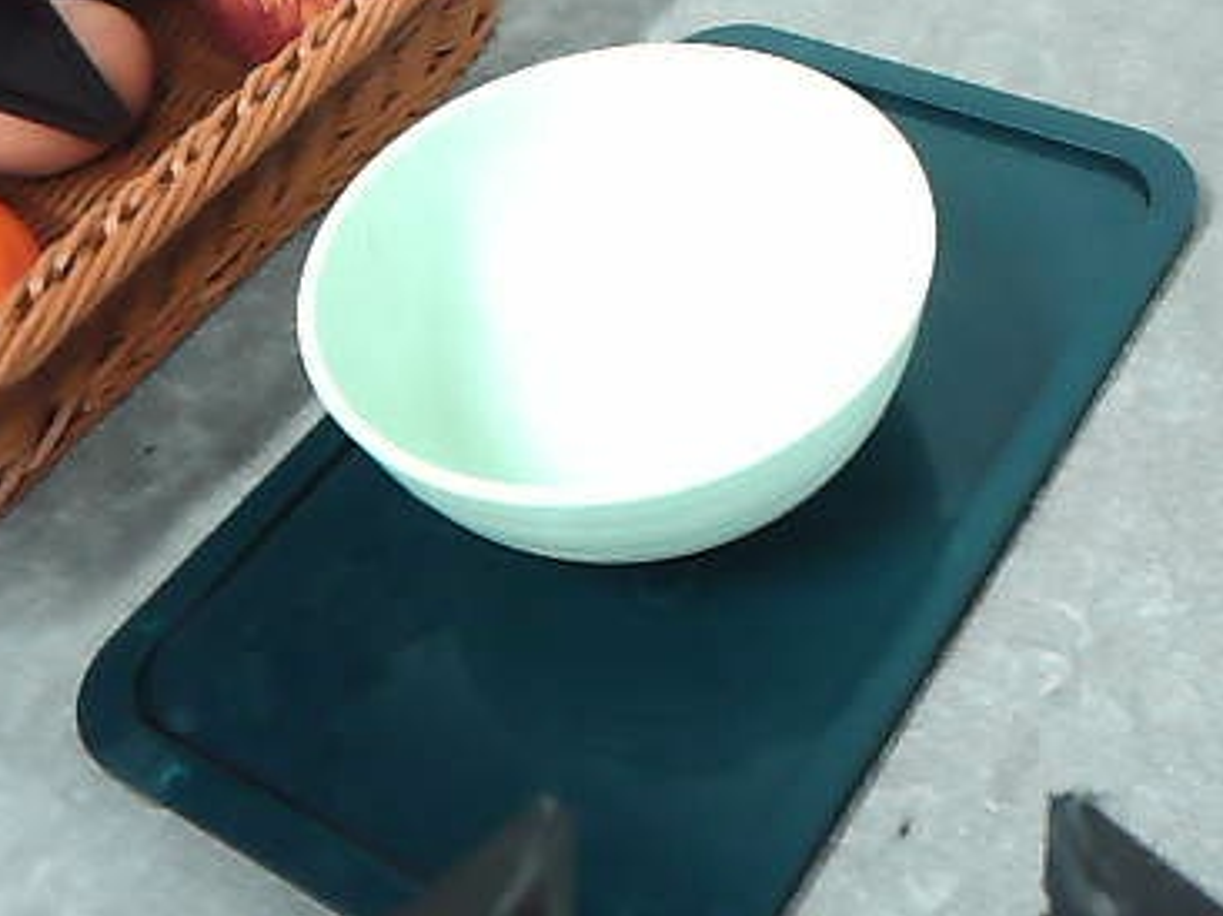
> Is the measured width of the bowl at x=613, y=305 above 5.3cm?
yes
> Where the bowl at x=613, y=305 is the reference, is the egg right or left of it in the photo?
left
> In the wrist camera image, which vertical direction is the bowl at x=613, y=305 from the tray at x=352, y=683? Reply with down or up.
up
